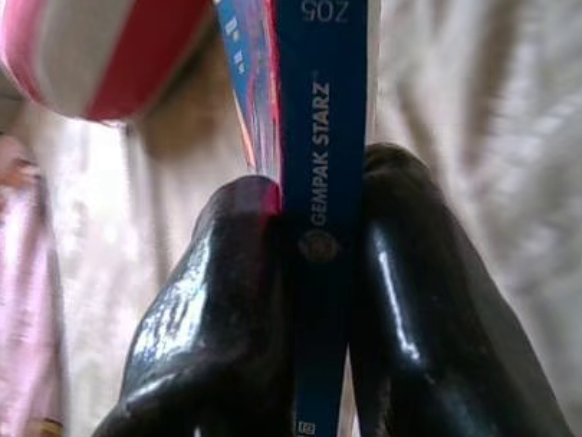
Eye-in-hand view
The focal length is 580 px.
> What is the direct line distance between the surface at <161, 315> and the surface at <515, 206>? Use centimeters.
24.2 centimeters
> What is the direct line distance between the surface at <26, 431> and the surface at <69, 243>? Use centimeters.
28.5 centimeters
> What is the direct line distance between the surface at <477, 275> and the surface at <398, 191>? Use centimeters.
1.4 centimeters
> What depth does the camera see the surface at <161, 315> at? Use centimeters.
6.3 centimeters
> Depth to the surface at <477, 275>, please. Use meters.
0.065 meters
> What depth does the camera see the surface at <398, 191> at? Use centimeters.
7.2 centimeters
